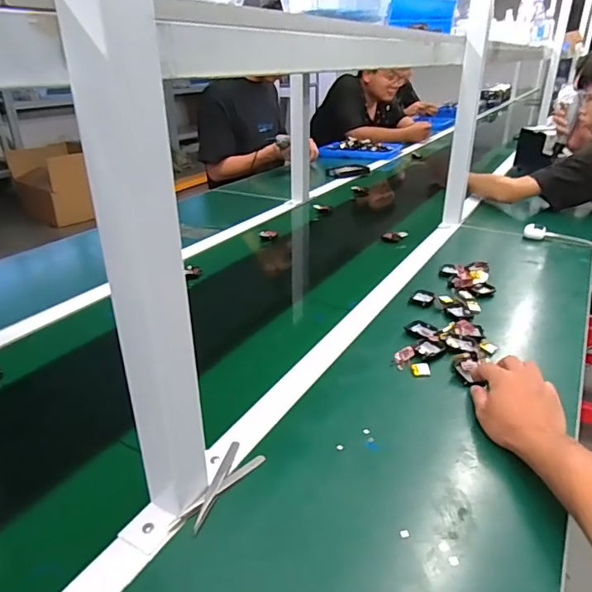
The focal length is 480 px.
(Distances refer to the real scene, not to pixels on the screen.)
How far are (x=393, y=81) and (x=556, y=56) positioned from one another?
29.97 inches

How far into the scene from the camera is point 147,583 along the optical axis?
1.274 ft

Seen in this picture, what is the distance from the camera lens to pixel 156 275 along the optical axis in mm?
343

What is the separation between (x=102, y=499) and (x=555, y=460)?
0.444 meters

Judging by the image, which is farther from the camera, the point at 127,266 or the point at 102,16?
the point at 127,266

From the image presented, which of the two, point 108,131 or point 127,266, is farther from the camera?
point 127,266

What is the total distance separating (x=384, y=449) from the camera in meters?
0.520

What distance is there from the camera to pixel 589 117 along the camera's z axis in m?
1.302

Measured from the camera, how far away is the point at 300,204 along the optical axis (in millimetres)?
1332

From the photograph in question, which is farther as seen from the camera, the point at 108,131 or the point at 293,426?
the point at 293,426

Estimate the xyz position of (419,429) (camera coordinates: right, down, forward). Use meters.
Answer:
(0.141, 0.152, 0.549)

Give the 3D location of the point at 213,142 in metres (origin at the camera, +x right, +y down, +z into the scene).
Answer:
(-0.287, -0.535, 1.684)

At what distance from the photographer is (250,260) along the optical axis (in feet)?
6.219

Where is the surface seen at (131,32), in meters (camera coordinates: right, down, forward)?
(-0.094, -0.150, 0.275)

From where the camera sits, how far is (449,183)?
112.9cm

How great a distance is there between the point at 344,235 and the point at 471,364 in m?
1.748

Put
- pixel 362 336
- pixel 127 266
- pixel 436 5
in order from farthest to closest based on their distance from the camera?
pixel 436 5 > pixel 362 336 > pixel 127 266

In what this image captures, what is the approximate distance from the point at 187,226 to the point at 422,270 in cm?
55.5

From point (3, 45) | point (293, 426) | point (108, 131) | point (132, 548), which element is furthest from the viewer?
point (293, 426)

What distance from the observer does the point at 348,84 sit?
77.50 inches

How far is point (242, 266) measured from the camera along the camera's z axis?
1891 millimetres

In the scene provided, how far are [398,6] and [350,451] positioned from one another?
3.246ft

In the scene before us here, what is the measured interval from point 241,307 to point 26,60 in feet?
5.401
